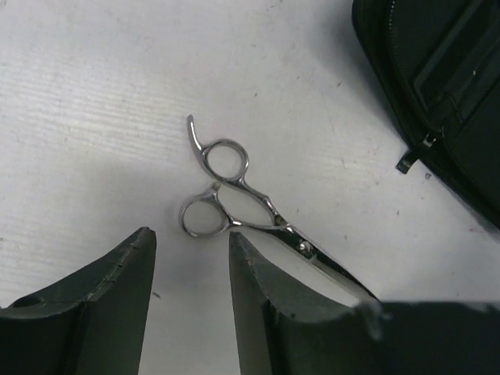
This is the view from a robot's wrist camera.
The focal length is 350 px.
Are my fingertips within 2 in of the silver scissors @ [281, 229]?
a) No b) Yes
a) No

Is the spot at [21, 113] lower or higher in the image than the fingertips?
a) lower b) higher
b) higher

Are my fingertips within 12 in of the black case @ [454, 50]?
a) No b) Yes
b) Yes

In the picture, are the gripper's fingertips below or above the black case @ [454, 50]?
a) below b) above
a) below

